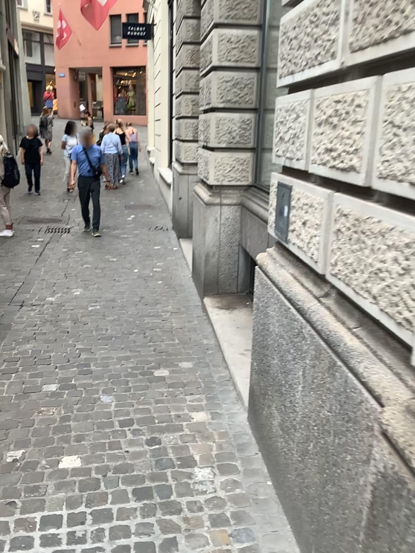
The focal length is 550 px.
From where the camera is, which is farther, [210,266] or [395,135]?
[210,266]

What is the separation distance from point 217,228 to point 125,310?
3.54 feet

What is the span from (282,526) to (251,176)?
3.35m

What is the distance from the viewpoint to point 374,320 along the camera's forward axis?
5.05 feet

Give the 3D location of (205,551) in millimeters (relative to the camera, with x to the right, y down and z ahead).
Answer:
(-9, 983, 1929)

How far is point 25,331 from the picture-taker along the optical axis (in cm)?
410

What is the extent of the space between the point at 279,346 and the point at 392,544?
3.76 ft

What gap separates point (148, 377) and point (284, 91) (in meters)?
1.88

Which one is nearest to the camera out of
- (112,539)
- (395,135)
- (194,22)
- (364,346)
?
(395,135)

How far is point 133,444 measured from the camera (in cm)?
263

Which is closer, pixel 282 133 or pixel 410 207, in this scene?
pixel 410 207

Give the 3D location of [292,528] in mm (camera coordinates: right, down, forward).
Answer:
(316, 938, 2017)

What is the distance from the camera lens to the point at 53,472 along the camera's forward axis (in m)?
2.39

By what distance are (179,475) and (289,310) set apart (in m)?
0.91

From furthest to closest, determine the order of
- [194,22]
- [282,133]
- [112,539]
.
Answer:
[194,22]
[282,133]
[112,539]

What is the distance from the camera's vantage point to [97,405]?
3.00 m

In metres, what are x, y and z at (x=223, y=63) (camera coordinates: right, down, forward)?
(0.13, -1.80, 4.69)

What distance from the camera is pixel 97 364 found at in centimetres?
353

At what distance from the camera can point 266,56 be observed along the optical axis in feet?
14.6

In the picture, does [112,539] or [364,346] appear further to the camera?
[112,539]

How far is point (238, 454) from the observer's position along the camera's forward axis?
2.53 meters

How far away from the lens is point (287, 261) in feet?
7.61

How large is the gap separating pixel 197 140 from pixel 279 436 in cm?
328
